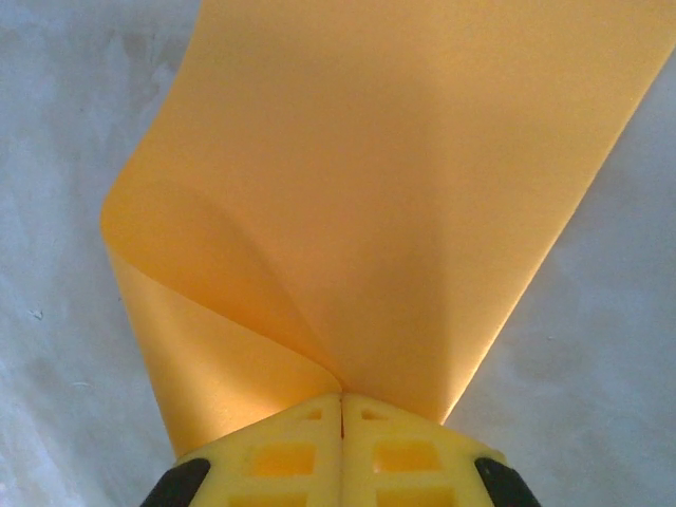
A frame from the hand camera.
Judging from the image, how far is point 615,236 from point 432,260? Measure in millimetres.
31 millimetres
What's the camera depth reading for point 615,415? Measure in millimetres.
It's roughly 71 millimetres from the lens.
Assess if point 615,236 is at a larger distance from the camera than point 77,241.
No
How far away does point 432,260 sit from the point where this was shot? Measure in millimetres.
Estimated at 81 millimetres.
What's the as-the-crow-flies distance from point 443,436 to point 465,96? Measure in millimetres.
Approximately 60 millimetres.
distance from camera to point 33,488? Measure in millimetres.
The camera is 166 millimetres from point 33,488.
